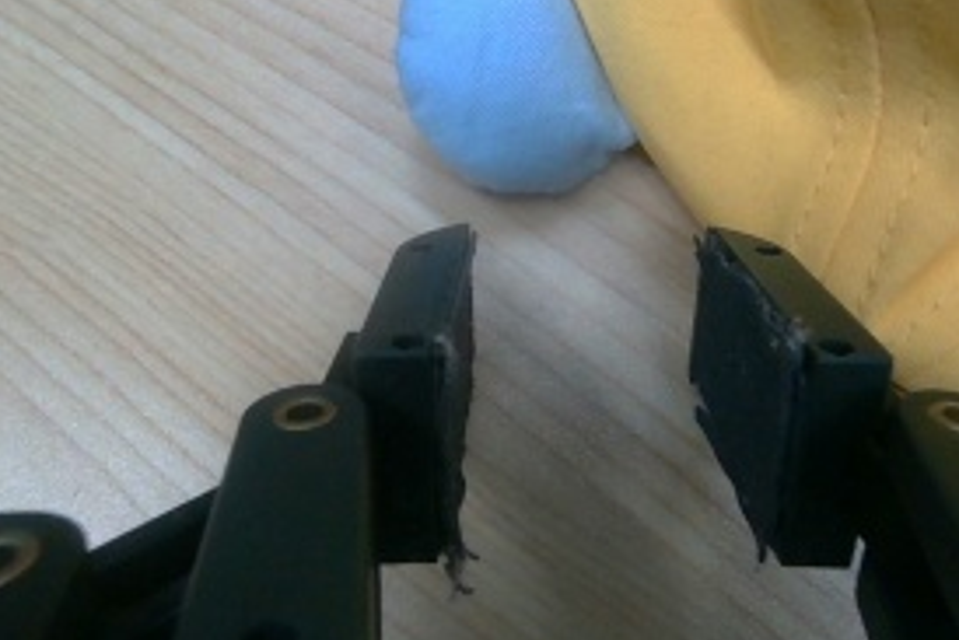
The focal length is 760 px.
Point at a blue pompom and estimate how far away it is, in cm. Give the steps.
Pixel: (505, 61)
Endpoints: (409, 103), (582, 29)
Span in pixels = sqrt((582 - 409)^2 + (103 - 29)^2) = 188 px
Real span: about 2.7 cm
Distance = focal length * real span / span in pixels = 760 * 2.7 / 188 = 10.9 cm
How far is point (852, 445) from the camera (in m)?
0.069
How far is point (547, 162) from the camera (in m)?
0.113
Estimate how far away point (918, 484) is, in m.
0.060
